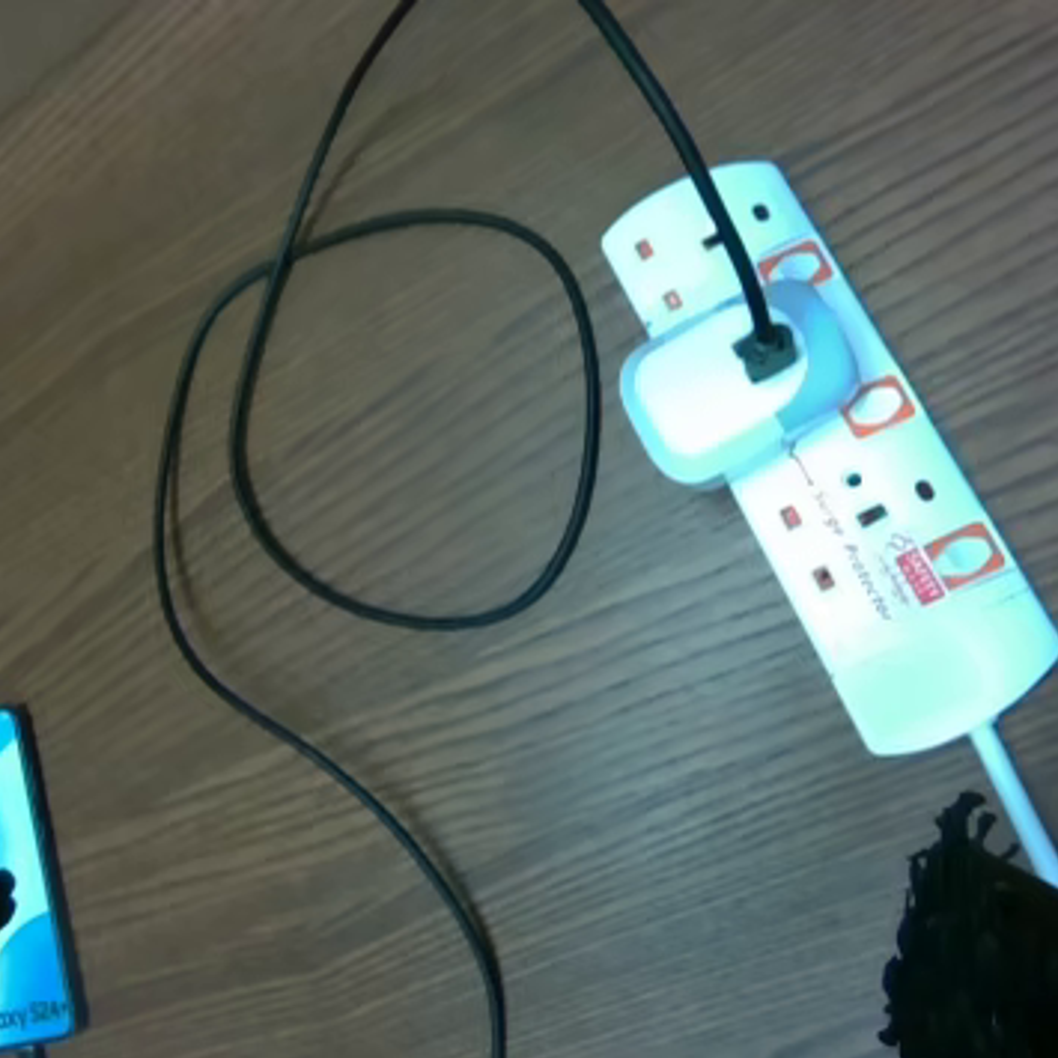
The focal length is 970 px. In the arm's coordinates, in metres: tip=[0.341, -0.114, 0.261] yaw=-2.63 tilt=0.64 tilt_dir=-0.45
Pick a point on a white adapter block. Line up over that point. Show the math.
White adapter block: pixel (695, 415)
Where the gripper would land: (747, 688)
Offset right in the image ≈ -0.009 m
Offset up in the image ≈ 0.089 m
Image right, in the arm's axes = (cos(yaw), sin(yaw)) = (cos(-2.63), sin(-2.63)) = (-0.872, -0.490)
Image up, in the arm's axes = (-sin(yaw), cos(yaw)) = (0.490, -0.872)
Move = offset right × image right + offset up × image up = -0.009 × (-0.872, -0.490) + 0.089 × (0.490, -0.872) = (0.051, -0.073) m
Target = tip + move = (0.341, -0.114) + (0.051, -0.073) = (0.392, -0.187) m
Length of the move = √(0.051² + (-0.073)²) = 0.089 m
Already lined up (within 0.02 m)? 0.089 ≥ 0.02, so no
